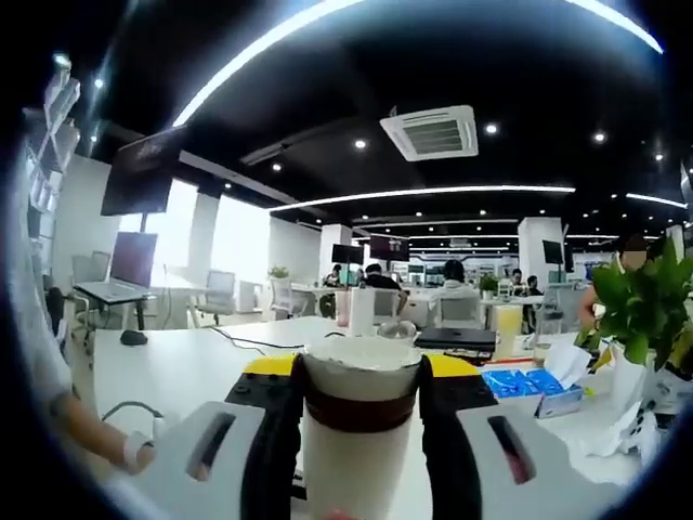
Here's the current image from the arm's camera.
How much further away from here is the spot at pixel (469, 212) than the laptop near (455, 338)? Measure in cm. From the viewpoint, the spot at pixel (469, 212) is farther than the laptop near (455, 338) by approximately 454 centimetres.
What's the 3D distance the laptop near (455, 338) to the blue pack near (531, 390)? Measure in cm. The estimated distance from the blue pack near (531, 390) to the laptop near (455, 338) is 51 centimetres.
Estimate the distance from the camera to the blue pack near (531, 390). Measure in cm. In this image, the depth of the blue pack near (531, 390) is roughly 27 centimetres.
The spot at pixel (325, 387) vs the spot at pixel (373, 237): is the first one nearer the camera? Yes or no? Yes.
